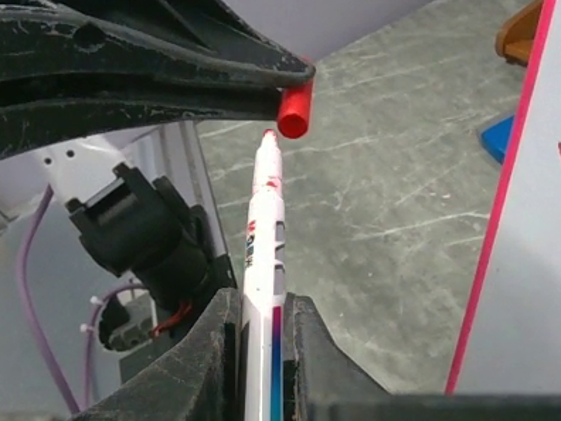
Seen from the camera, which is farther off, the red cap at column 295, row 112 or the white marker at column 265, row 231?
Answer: The red cap.
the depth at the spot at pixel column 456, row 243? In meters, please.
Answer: 0.515 meters.
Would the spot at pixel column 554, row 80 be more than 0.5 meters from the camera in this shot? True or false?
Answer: False.
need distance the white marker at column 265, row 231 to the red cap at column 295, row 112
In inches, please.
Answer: 2.5 inches.
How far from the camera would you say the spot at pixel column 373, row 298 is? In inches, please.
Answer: 20.1 inches.
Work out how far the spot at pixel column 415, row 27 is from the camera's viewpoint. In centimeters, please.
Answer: 75.2 centimeters.
